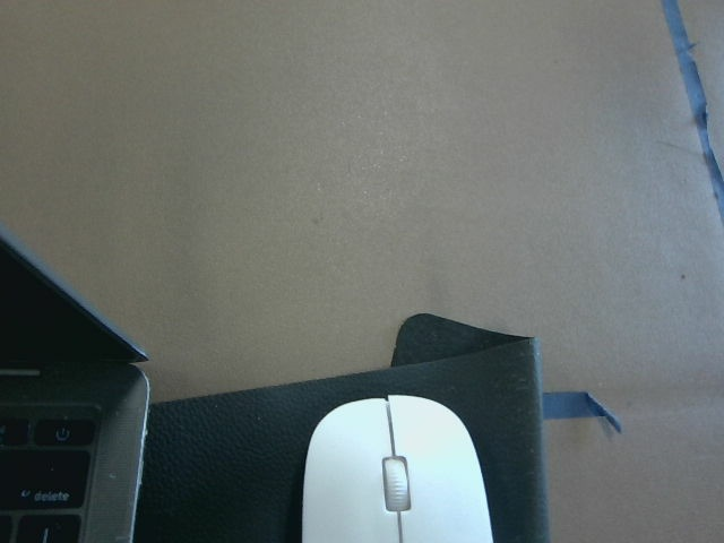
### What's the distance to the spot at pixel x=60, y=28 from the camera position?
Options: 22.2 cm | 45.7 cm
22.2 cm

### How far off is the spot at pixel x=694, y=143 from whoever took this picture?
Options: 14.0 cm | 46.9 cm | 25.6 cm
25.6 cm

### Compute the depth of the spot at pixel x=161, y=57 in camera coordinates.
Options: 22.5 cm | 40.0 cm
22.5 cm

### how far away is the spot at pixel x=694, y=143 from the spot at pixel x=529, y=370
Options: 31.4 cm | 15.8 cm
15.8 cm

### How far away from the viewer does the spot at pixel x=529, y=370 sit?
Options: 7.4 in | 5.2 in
7.4 in

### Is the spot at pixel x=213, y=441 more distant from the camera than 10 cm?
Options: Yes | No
Yes

